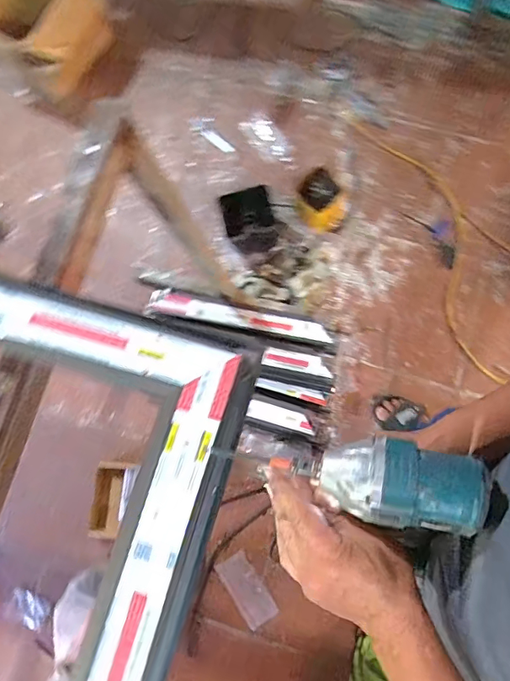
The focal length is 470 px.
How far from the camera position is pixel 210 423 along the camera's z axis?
1.694 feet

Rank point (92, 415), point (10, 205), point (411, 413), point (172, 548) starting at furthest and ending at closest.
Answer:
point (10, 205) → point (92, 415) → point (411, 413) → point (172, 548)

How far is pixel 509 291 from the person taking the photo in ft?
4.500

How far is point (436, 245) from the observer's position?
4.647 feet

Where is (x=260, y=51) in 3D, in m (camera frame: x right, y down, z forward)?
(0.028, -1.050, 1.724)

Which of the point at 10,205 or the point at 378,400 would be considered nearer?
the point at 378,400

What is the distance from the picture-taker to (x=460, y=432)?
1.363 feet

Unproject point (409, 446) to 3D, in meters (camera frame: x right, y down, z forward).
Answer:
(0.121, 0.083, 0.356)

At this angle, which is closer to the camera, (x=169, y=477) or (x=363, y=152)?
(x=169, y=477)

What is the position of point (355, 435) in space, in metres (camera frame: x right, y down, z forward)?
(0.295, 0.276, 1.339)

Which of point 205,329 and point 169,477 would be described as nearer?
point 169,477

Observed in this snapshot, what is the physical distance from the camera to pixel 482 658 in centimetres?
32.6

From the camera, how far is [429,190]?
145.5cm

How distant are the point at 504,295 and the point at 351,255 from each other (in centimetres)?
48.6

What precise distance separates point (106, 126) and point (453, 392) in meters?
1.109

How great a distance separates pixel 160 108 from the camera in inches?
65.53

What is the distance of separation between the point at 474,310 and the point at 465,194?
0.378m

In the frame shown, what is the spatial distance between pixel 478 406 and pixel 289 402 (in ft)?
3.031

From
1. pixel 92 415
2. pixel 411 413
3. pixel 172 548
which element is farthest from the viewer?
pixel 92 415

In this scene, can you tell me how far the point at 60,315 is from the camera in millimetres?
569

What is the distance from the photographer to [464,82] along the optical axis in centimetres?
153.0

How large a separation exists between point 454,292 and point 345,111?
67.9 cm

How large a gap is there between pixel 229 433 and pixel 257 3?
5.758ft
